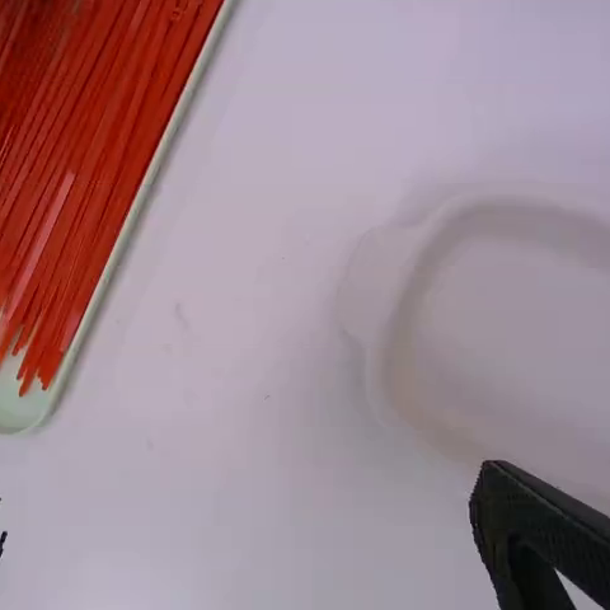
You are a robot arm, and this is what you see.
Operator: In the photo, does the white shallow container at (489,310) appear to the left of the hand? (yes/no)
Robot: No
Operator: After a 10 cm push forward along its pointing axis, is the end effector still shy of the white shallow container at (489,310)? (yes/no)
Robot: Yes
